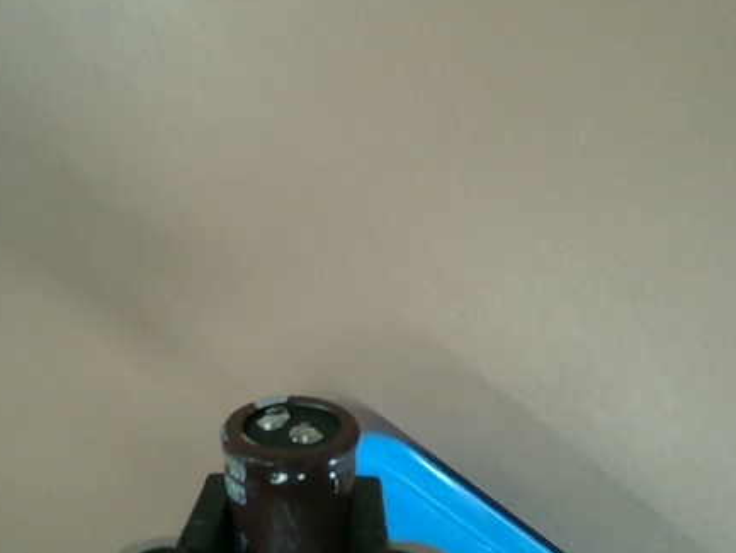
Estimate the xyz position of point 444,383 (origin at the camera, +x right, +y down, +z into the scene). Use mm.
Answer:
(36, 52, 318)

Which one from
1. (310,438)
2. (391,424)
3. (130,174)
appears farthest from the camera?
(391,424)

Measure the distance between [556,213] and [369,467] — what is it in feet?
0.473

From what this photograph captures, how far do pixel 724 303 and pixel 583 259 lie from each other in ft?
0.239

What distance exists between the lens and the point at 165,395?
309mm

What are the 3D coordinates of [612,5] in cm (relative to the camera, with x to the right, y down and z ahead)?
(10.9, -12.1, 30.2)

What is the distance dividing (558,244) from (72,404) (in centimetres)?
24.3

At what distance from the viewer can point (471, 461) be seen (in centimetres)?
32.4

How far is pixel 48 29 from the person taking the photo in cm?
28.5

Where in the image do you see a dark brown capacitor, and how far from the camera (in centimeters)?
(288, 536), 13.0 centimeters

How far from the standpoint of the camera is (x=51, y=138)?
0.291m

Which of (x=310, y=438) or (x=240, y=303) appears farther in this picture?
(x=240, y=303)

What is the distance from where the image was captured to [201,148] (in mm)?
296

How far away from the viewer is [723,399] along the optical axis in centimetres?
32.9

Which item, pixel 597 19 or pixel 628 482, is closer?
pixel 597 19

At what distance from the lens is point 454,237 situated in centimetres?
31.0

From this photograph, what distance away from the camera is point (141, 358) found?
30.6 cm

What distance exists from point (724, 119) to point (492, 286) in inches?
5.17
